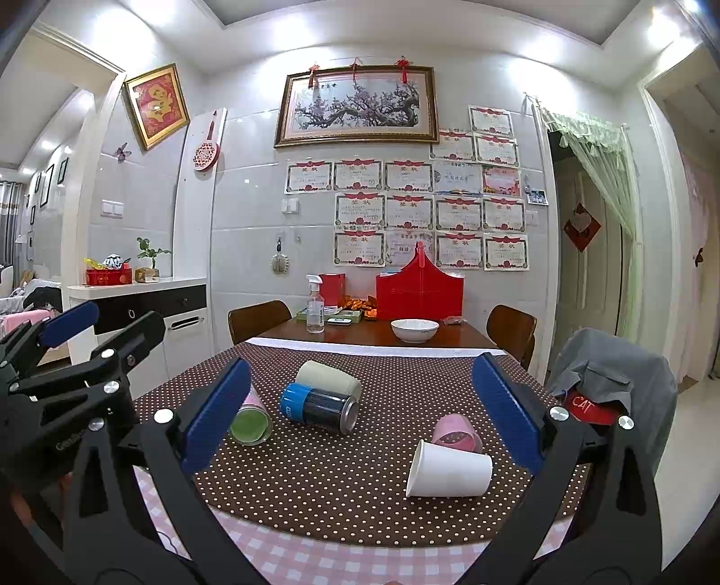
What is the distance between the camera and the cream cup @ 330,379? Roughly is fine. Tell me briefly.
The cream cup @ 330,379 sits 18 inches from the camera.
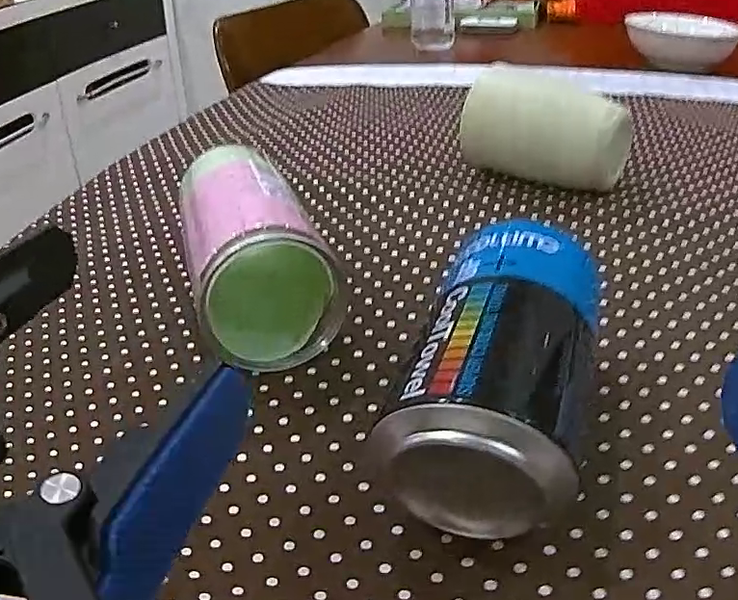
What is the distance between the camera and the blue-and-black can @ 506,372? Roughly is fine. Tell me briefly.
The blue-and-black can @ 506,372 sits 6 inches from the camera.
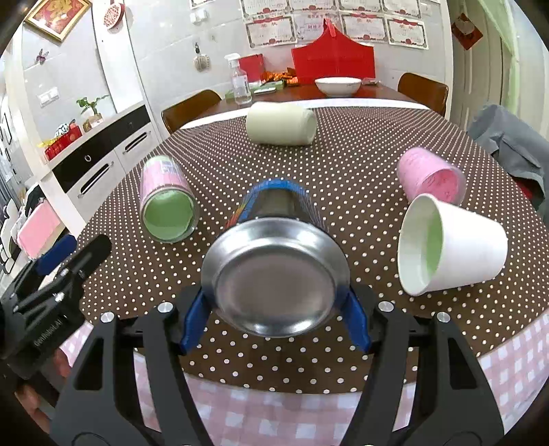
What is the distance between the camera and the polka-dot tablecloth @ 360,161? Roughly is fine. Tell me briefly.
The polka-dot tablecloth @ 360,161 sits 11 inches from the camera.
